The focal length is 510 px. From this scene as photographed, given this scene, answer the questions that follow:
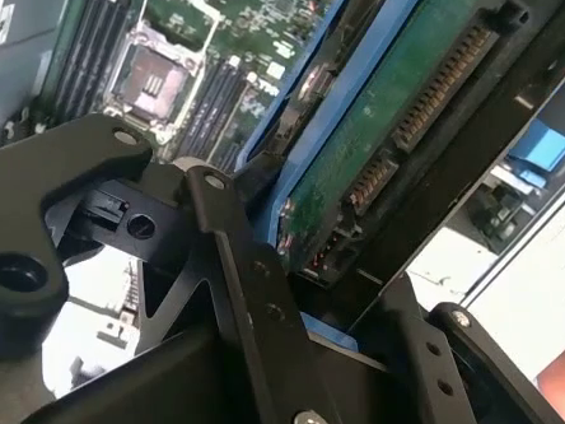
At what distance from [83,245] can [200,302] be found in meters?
0.031

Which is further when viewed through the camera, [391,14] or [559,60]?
[391,14]

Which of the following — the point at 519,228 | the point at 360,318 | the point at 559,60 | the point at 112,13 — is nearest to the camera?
the point at 559,60

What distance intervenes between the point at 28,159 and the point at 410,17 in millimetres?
87

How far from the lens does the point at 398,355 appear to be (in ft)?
0.324

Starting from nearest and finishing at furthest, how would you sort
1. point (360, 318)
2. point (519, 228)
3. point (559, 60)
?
point (559, 60) → point (360, 318) → point (519, 228)

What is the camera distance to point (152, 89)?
0.483 metres

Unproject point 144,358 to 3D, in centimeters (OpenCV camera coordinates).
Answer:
(-2.0, 2.2, 7.4)

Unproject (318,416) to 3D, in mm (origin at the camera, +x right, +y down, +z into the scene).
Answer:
(5, 28, 68)

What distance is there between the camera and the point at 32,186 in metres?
0.083

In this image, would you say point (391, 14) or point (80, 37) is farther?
point (80, 37)

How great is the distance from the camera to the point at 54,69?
476mm

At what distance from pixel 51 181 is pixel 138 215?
24mm

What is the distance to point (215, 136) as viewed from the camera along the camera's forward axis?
504 mm

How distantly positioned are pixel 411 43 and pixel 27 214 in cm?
8.4

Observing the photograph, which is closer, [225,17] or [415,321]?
[415,321]

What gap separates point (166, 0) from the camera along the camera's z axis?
1.457ft

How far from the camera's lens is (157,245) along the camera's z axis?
0.110 m

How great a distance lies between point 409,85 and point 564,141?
0.303 m

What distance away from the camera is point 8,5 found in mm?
324

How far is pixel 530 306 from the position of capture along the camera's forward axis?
0.637 metres

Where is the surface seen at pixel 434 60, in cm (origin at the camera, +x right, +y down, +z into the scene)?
(3.0, -3.0, 9.9)

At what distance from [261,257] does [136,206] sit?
0.030 meters
